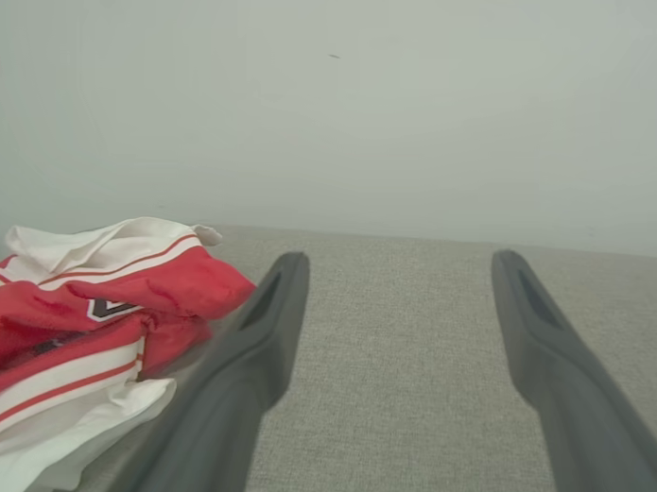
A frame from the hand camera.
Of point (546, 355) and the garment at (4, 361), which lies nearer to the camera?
Point (546, 355)
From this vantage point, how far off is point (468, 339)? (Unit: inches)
12.5 inches
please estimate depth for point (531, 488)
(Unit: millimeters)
217 millimeters
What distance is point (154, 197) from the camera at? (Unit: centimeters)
74.9 centimeters
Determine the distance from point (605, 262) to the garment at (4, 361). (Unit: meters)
0.467 meters
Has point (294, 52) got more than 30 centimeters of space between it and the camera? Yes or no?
Yes
